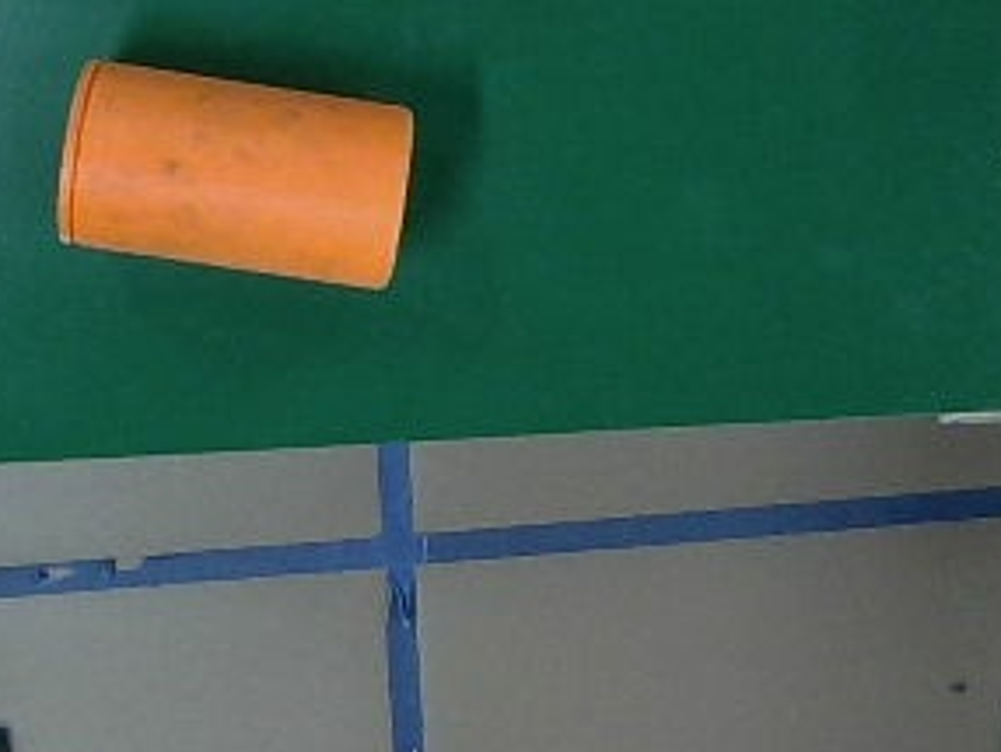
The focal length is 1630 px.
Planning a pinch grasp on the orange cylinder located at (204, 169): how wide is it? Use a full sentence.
From the image, the width of the orange cylinder located at (204, 169) is estimated at 4.3 cm.
